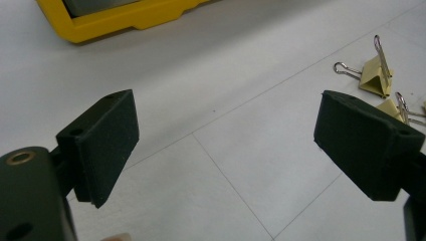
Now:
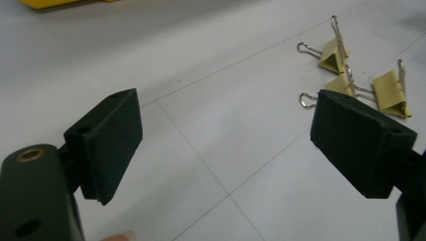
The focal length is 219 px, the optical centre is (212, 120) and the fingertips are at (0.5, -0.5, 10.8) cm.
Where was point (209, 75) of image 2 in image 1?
[244, 104]
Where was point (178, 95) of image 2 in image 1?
[213, 127]
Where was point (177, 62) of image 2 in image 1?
[210, 90]
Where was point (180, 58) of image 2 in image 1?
[213, 86]
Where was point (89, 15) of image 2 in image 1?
[124, 44]
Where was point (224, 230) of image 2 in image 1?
out of view
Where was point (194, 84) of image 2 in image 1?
[229, 114]
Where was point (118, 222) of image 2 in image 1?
out of view
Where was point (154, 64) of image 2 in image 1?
[187, 93]
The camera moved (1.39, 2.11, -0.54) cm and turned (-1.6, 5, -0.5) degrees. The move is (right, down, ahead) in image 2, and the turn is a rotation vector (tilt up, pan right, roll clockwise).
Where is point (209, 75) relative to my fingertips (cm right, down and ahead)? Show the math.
Match in image 1: (244, 104)
Lens distortion: small
Without the rotation = (244, 104) rotated by (1.6, -5, 0.5) degrees = (225, 98)
Parallax in y = 98 - 75 = 23 px
Pixels from centre = 98 - 120 = -22 px
Depth = (focal length × move down - pixels from centre × move ahead) / parallax = (219 × 2.11 - (-22) × (-0.54)) / 23 = (462.09 - 11.88) / 23 = 450.21 / 23 = 19.6 cm
Right of the camera = (x - centre x) × depth / focal length = (209 - 212) × 19.6 / 219 = -0.3 cm
Down from the camera = (y - centre y) × depth / focal length = (75 - 120) × 19.6 / 219 = -4.0 cm
Offset = (right, down, depth) - fingertips = (-0.3, -4.0, 19.6) - (0.5, -0.5, 10.8) = (-0.8, -3.5, 8.8) cm
Is that point where the fingertips would close? no
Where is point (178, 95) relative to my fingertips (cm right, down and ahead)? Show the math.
Match in image 1: (213, 127)
Lens distortion: small
Without the rotation = (213, 127) rotated by (1.6, -5, 0.5) degrees = (194, 121)
Parallax in y = 121 - 95 = 26 px
Pixels from centre = 121 - 120 = 1 px
Depth = (focal length × move down - pixels from centre × move ahead) / parallax = (219 × 2.11 - 1 × (-0.54)) / 26 = (462.09 - (-0.54)) / 26 = 462.63 / 26 = 17.8 cm
Right of the camera = (x - centre x) × depth / focal length = (178 - 212) × 17.8 / 219 = -2.8 cm
Down from the camera = (y - centre y) × depth / focal length = (95 - 120) × 17.8 / 219 = -2.0 cm
Offset = (right, down, depth) - fingertips = (-2.8, -2.0, 17.8) - (0.5, -0.5, 10.8) = (-3.3, -1.5, 7.0) cm
Is that point where the fingertips would close? no
